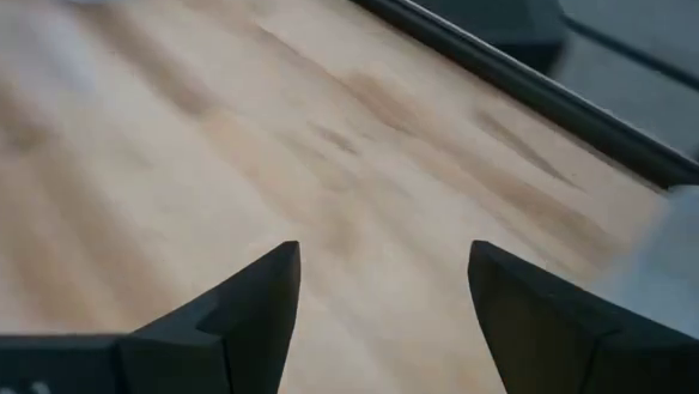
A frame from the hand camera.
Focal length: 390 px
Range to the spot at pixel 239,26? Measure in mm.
373 millimetres
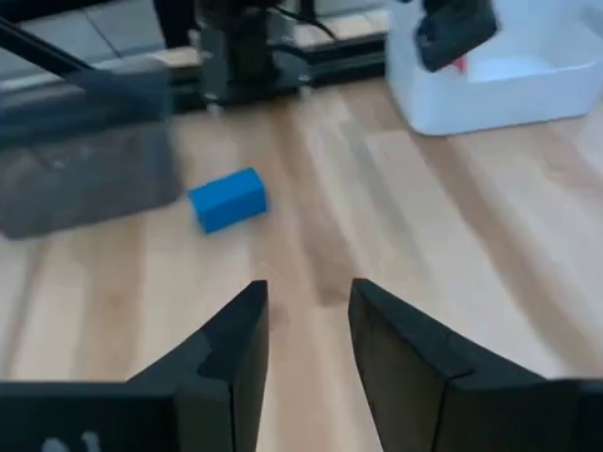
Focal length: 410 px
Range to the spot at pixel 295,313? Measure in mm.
292 millimetres
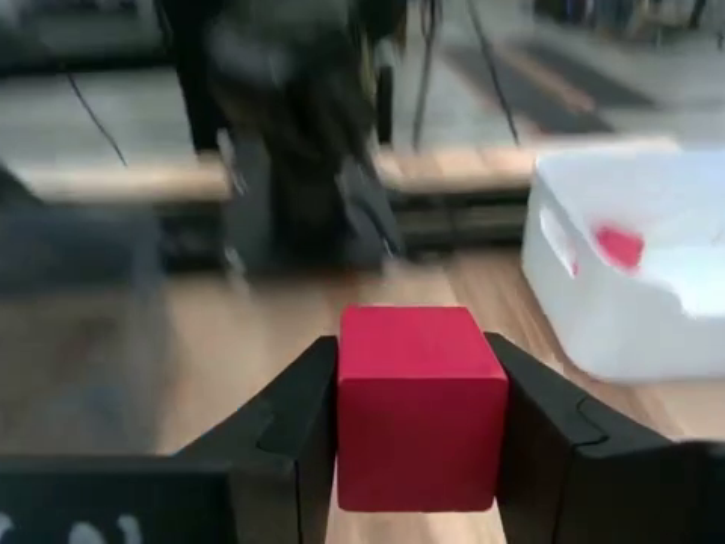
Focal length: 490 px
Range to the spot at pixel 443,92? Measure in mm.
2936 millimetres
